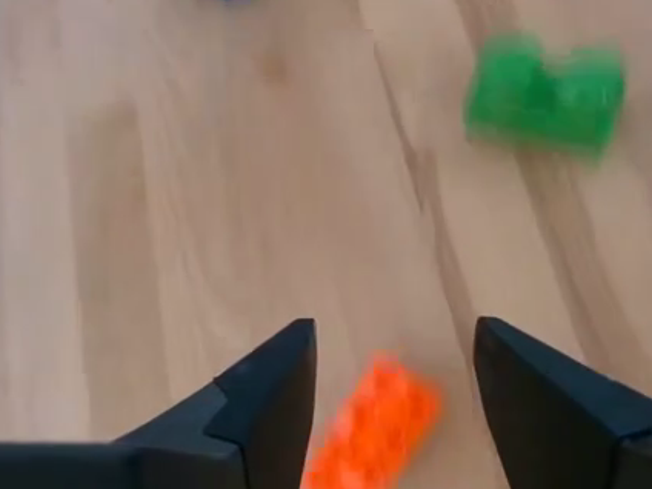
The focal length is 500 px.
distance from camera to the spot at column 494, row 157, in m?
0.232 meters
Who's closer to the camera, the spot at column 160, row 311 or the spot at column 54, row 119?
The spot at column 160, row 311
how far apart the spot at column 54, row 119 and the spot at column 637, row 276
Use m.
0.334 meters
